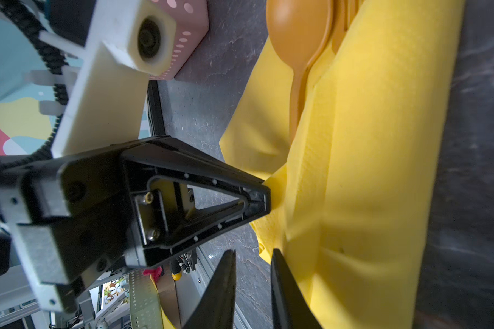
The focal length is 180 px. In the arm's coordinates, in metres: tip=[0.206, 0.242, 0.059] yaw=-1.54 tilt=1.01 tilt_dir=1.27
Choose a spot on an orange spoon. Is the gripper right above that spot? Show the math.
Orange spoon: at (299, 19)
Where the gripper would land: (310, 231)
Offset right in the picture ≈ -0.002 m
Offset up in the picture ≈ 0.114 m
Picture right, in the arm's axes = (cos(yaw), sin(yaw)) = (cos(-1.54), sin(-1.54)) = (0.031, -1.000)
Picture up, in the arm's axes = (-sin(yaw), cos(yaw)) = (1.000, 0.031)
Move = offset right × picture right + offset up × picture up = -0.002 × (0.031, -1.000) + 0.114 × (1.000, 0.031) = (0.114, 0.006) m
Target = tip + move = (0.206, 0.242) + (0.114, 0.006) = (0.320, 0.248) m
Distance to move = √(0.114² + 0.006²) = 0.114 m
Lined up (within 0.02 m)? 0.114 ≥ 0.02, so no
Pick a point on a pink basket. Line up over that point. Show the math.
Pink basket: at (189, 13)
Where the gripper would land: (310, 231)
Offset right in the picture ≈ -0.134 m
Offset up in the picture ≈ 0.164 m
Picture right, in the arm's axes = (cos(yaw), sin(yaw)) = (cos(-1.54), sin(-1.54)) = (0.031, -1.000)
Picture up, in the arm's axes = (-sin(yaw), cos(yaw)) = (1.000, 0.031)
Move = offset right × picture right + offset up × picture up = -0.134 × (0.031, -1.000) + 0.164 × (1.000, 0.031) = (0.160, 0.139) m
Target = tip + move = (0.206, 0.242) + (0.160, 0.139) = (0.366, 0.381) m
Distance to move = √(0.160² + 0.139²) = 0.212 m
Already lined up (within 0.02 m)? 0.212 ≥ 0.02, so no
